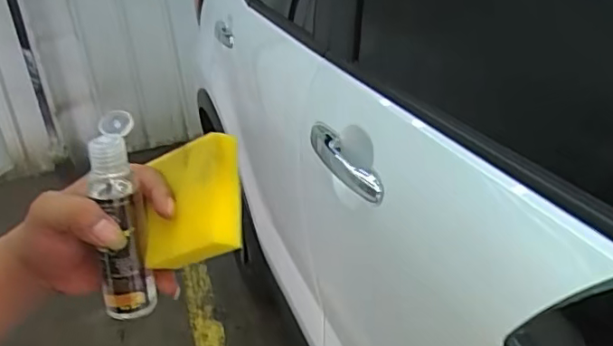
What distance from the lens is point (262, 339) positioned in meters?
1.912

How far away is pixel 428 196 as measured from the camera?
3.977ft

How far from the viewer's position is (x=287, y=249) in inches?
67.12

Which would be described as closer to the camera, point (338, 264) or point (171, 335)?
point (338, 264)

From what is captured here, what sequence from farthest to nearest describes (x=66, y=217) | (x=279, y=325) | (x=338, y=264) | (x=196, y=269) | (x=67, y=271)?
(x=196, y=269)
(x=279, y=325)
(x=338, y=264)
(x=67, y=271)
(x=66, y=217)

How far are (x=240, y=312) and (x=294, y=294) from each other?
487 mm

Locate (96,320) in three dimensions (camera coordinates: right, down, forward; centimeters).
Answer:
(-69.6, 48.6, 192.9)

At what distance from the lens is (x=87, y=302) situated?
1.918m

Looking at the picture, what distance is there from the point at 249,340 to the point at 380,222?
31.32 inches

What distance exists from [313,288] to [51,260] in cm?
116.9

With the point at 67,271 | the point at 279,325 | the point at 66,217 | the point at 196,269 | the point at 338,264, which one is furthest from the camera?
the point at 196,269

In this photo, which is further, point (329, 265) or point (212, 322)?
point (212, 322)

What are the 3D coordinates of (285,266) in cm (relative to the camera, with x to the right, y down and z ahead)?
(-6.2, 27.1, 168.8)

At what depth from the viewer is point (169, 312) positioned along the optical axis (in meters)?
2.033

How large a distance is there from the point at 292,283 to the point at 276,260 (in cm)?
11.4

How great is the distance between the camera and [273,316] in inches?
75.60

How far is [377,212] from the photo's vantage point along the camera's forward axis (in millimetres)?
1396

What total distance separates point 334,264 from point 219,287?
77.2 cm

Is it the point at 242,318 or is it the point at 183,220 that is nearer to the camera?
the point at 183,220

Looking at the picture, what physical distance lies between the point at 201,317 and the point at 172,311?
0.362 feet

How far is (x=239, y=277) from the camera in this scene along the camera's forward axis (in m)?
2.076

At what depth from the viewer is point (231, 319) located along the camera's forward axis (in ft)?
6.640

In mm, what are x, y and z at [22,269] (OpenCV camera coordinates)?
(-197, 67, 404)
